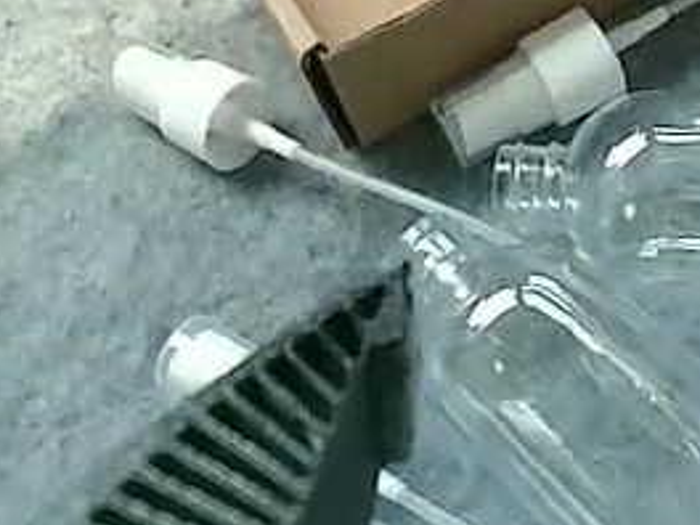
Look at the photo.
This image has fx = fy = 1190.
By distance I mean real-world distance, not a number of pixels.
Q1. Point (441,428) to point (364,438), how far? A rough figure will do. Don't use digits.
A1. five inches

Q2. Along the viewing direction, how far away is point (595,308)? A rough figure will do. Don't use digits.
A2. ten inches

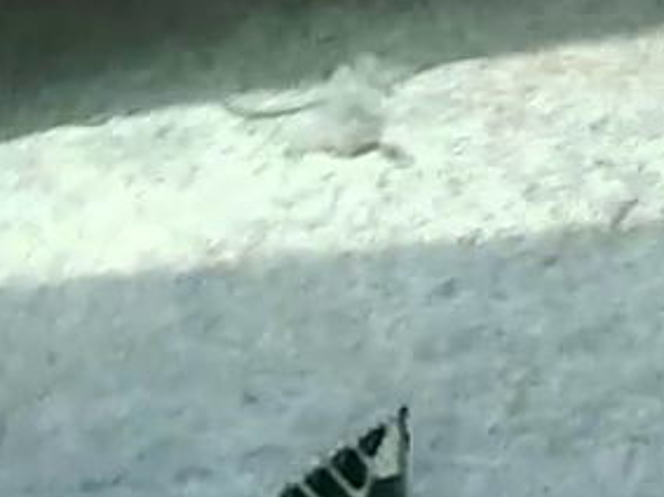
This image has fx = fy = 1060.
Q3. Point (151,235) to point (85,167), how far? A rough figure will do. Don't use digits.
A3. two inches

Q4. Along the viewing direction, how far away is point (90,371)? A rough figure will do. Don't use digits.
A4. thirteen inches

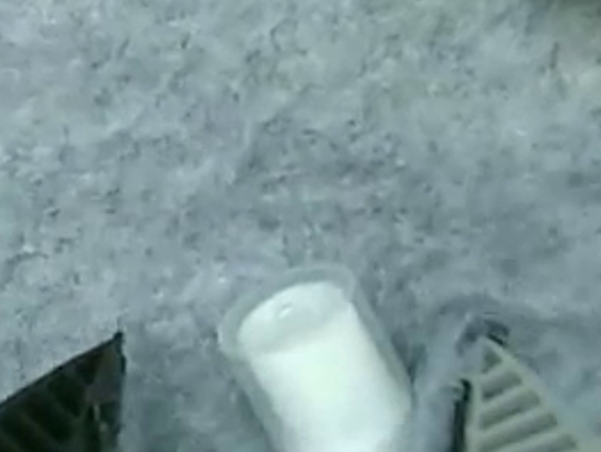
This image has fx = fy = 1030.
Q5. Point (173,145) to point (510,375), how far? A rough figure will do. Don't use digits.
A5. two inches

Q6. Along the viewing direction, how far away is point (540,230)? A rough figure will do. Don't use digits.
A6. five inches

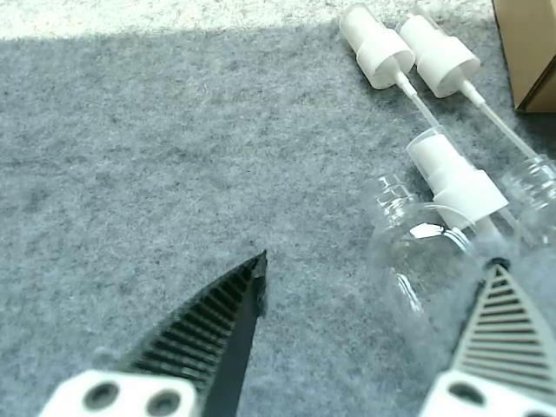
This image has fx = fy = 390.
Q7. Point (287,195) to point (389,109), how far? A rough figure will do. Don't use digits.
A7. three inches

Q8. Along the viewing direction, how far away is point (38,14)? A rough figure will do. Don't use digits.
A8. ten inches

